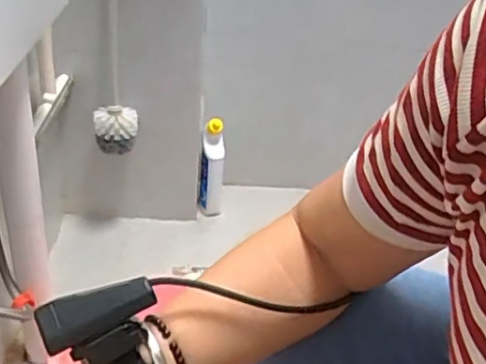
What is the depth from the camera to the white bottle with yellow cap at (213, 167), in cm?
129.2
